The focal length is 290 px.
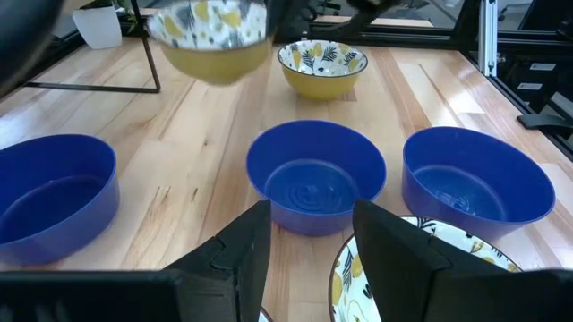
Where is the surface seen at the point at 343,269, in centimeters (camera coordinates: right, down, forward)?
(3.3, 6.3, 17.4)

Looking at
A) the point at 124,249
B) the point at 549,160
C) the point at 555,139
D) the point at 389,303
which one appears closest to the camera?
the point at 389,303

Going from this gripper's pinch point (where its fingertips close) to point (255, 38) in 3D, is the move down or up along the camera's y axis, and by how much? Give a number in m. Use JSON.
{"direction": "up", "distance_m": 0.135}

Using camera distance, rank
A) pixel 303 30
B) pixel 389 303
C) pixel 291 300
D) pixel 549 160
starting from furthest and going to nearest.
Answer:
pixel 303 30 > pixel 549 160 > pixel 291 300 > pixel 389 303

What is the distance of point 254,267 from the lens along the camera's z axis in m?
0.075

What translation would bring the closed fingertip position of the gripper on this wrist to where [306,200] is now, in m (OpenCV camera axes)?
(0.007, 0.016, 0.171)

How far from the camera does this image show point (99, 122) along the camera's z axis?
365 millimetres

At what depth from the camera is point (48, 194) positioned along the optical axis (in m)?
0.269

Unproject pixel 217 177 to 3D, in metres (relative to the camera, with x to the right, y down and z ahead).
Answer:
(-0.074, 0.014, 0.301)

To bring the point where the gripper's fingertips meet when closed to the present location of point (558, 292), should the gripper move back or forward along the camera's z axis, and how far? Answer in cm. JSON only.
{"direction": "back", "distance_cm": 7.4}

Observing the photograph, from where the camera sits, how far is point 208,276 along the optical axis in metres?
0.045

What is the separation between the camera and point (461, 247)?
0.624 feet

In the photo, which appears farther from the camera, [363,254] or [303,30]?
[303,30]

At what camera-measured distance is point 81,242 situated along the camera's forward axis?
0.228 metres

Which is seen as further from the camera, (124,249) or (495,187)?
(495,187)

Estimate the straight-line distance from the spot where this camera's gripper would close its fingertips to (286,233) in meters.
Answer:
0.151

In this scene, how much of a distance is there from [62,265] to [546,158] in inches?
19.70

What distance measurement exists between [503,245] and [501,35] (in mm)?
521

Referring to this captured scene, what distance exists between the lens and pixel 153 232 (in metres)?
0.250

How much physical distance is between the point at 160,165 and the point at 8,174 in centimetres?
12.3

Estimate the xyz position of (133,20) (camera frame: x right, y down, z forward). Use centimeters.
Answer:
(-30.8, -28.7, 57.1)

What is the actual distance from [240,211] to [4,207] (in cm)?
20.5

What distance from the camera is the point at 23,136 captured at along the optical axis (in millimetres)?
341

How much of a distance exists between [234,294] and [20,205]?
307 millimetres

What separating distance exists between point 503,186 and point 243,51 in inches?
10.80

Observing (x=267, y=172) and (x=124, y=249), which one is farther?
(x=267, y=172)

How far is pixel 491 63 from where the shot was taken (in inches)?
19.45
